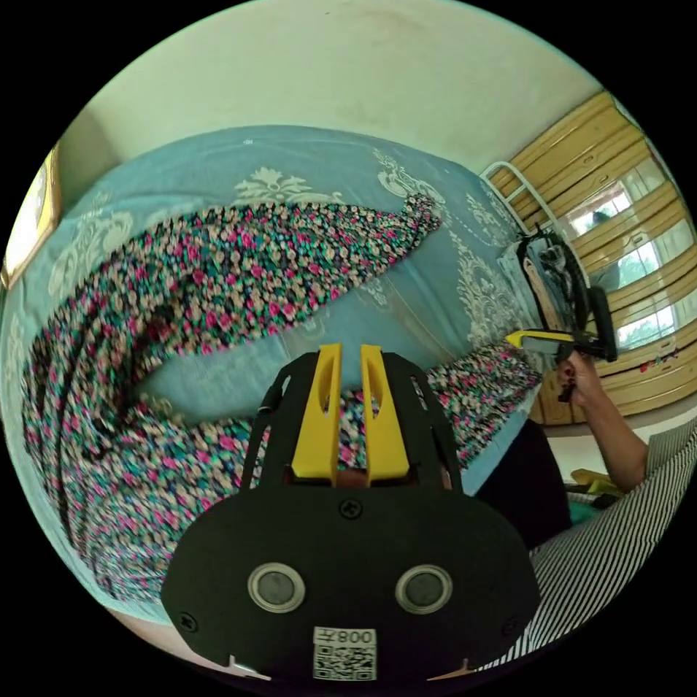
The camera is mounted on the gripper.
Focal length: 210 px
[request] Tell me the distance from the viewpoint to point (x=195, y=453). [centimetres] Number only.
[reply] 16.8
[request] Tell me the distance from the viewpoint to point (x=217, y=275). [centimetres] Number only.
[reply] 22.0
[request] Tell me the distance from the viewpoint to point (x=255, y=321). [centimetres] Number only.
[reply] 23.1
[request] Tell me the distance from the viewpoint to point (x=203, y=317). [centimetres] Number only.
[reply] 20.7
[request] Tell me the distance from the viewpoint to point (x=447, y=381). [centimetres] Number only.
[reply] 29.9
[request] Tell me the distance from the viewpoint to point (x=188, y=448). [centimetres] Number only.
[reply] 16.6
